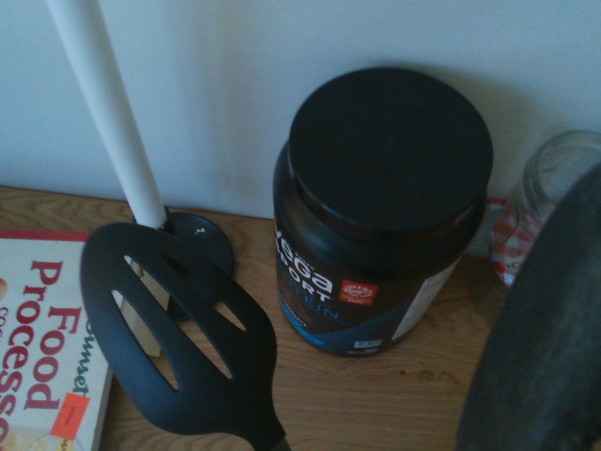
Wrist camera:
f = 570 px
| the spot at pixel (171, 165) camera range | 42.9 centimetres. |
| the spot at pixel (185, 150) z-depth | 40.7 centimetres. |
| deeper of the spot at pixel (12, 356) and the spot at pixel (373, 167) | The spot at pixel (12, 356). |
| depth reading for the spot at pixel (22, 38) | 32.9 centimetres. |
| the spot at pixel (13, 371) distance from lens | 39.5 centimetres. |
